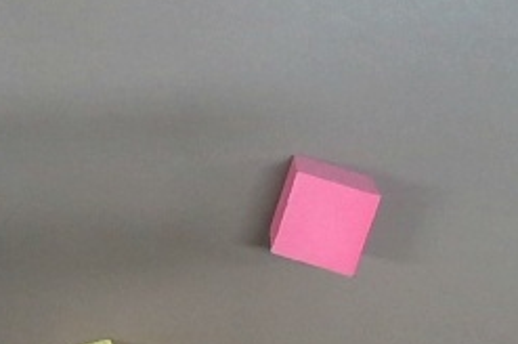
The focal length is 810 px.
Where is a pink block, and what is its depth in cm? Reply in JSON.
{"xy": [328, 202], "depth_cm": 54.1}
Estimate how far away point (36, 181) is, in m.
0.609
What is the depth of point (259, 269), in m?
0.612
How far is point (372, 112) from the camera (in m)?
0.590
